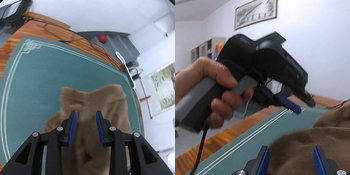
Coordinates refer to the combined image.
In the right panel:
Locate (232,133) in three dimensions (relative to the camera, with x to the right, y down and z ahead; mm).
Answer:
(-104, 144, 397)

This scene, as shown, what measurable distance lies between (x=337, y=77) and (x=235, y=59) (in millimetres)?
1964

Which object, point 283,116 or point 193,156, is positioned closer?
point 193,156

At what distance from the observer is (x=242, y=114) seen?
7.825ft

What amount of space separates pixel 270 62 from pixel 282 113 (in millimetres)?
384

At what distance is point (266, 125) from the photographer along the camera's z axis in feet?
1.367

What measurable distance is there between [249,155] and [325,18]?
7.100 ft

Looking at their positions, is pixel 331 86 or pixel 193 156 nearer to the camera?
pixel 193 156

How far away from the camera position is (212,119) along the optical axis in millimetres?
121

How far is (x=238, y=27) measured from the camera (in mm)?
2906

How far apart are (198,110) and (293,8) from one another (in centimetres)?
246.5

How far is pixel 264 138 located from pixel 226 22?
3611 millimetres

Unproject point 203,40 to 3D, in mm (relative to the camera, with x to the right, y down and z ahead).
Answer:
(-2037, -1670, 3835)

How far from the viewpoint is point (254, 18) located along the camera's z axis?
101.88 inches

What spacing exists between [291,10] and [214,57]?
2001 millimetres

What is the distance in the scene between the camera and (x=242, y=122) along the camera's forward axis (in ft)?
1.544

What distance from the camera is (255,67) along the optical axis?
0.544 feet

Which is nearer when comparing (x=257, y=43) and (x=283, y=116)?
(x=257, y=43)

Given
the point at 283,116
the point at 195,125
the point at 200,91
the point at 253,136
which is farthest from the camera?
the point at 283,116

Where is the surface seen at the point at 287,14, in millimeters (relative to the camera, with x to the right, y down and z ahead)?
(368, -1384, 2090)

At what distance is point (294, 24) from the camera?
6.692 feet

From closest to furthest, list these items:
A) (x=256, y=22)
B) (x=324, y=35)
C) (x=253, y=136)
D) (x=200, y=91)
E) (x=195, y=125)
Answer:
(x=195, y=125) → (x=200, y=91) → (x=253, y=136) → (x=324, y=35) → (x=256, y=22)

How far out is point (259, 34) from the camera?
100.13 inches
